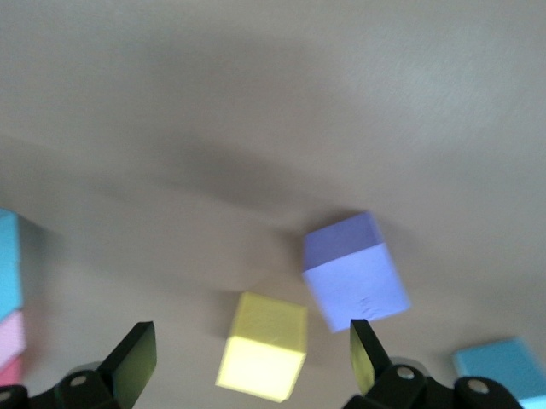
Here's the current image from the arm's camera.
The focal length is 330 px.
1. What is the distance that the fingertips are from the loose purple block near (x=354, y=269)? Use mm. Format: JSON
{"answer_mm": 99}
